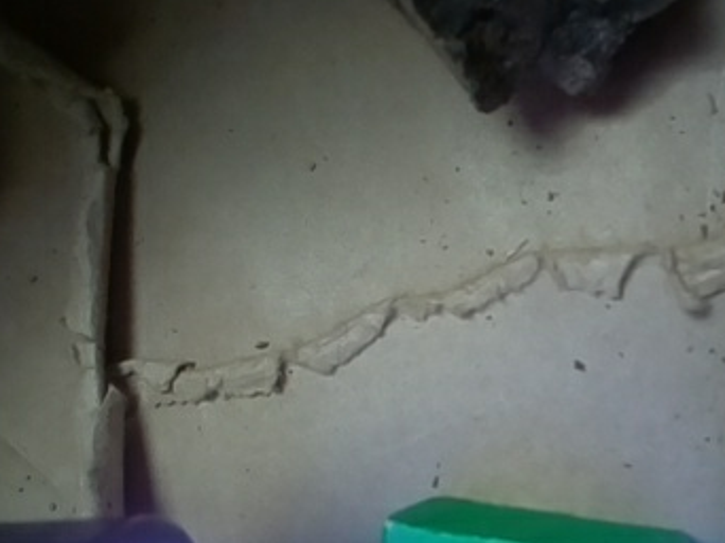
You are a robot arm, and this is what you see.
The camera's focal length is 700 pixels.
the spot at (545, 340) z-depth (cm) = 7.2
the spot at (649, 75) camera distance (cm) = 7.0
range the spot at (395, 465) to the spot at (338, 518) (cm) = 1.0
